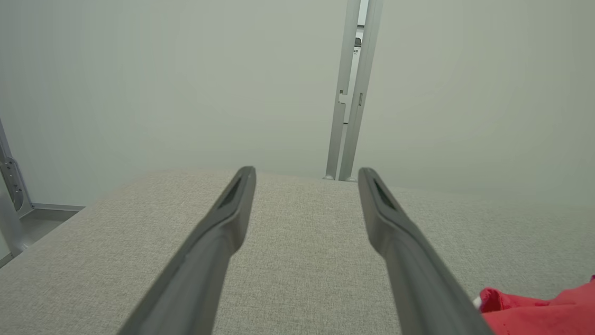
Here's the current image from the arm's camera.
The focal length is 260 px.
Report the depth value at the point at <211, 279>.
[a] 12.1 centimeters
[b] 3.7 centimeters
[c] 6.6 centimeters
[c] 6.6 centimeters
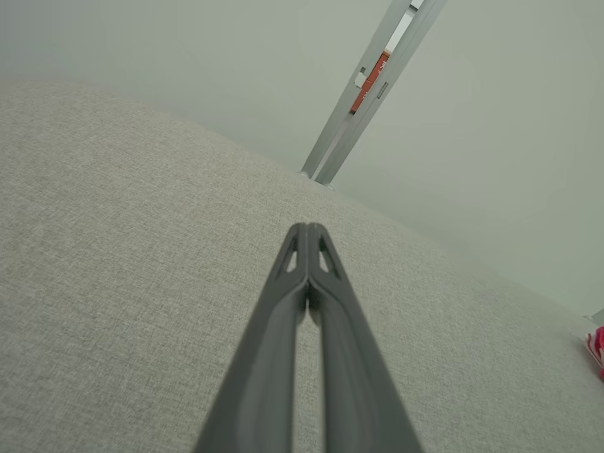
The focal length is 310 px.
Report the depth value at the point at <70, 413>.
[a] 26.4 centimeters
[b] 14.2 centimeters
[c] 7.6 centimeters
[b] 14.2 centimeters
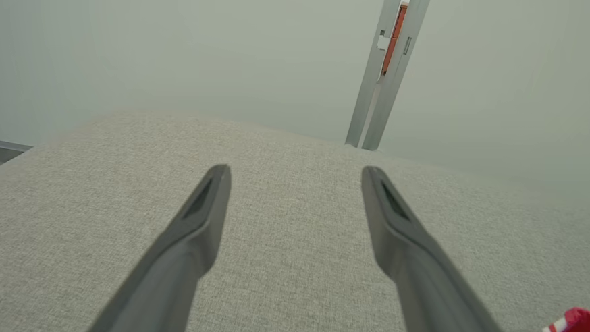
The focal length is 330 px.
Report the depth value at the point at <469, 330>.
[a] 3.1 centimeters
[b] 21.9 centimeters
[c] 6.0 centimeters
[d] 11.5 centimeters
[c] 6.0 centimeters
